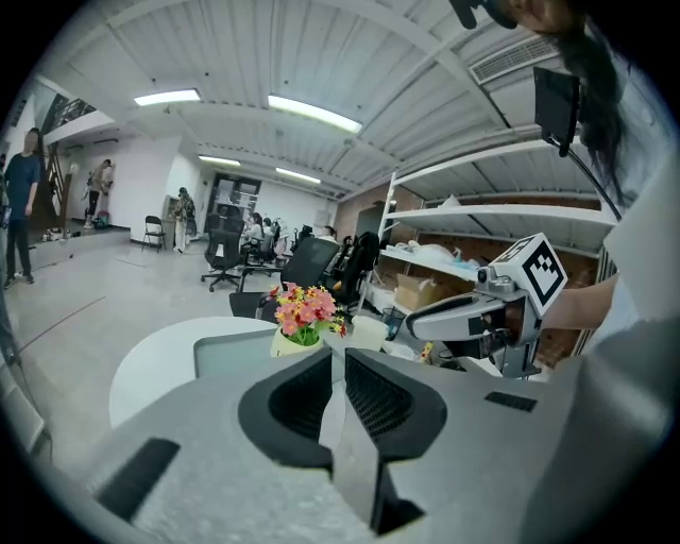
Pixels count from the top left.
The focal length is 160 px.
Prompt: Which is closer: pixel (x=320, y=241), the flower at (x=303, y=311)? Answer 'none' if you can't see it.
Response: flower at (x=303, y=311)

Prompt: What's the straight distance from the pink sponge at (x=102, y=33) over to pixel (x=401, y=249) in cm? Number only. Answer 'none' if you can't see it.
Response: none

